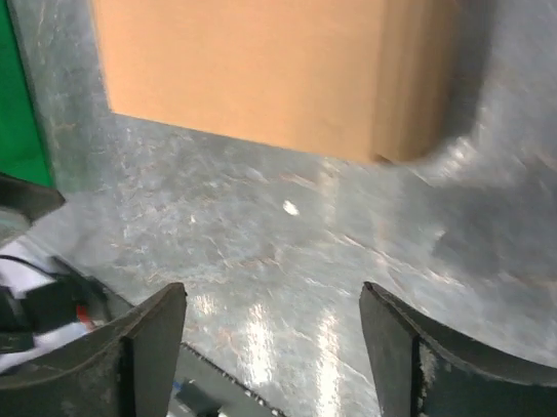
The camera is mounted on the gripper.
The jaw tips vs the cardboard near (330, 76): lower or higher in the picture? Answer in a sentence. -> In the picture, the jaw tips appear lower than the cardboard near (330, 76).
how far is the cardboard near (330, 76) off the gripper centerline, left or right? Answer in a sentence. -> With respect to the gripper tips, the lateral displacement of the cardboard near (330, 76) is 2.0 cm to the right.
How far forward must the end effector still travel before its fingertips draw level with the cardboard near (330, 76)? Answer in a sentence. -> The cardboard near (330, 76) lies ahead of the gripper tips, along the gripper axis, by 4.5 cm.
